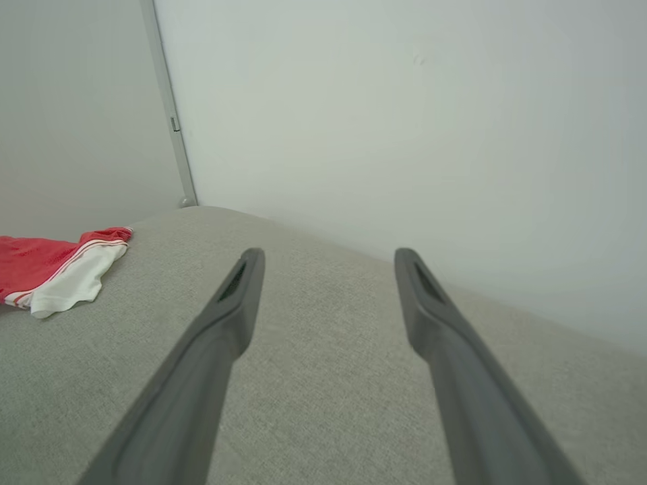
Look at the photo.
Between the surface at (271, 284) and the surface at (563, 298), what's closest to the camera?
surface at (271, 284)
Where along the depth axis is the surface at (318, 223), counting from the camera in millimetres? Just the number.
737
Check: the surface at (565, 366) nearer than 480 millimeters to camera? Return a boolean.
True
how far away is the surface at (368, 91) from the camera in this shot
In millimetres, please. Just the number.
549
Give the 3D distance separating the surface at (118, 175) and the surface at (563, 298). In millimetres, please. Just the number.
963
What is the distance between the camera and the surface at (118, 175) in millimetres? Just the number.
804
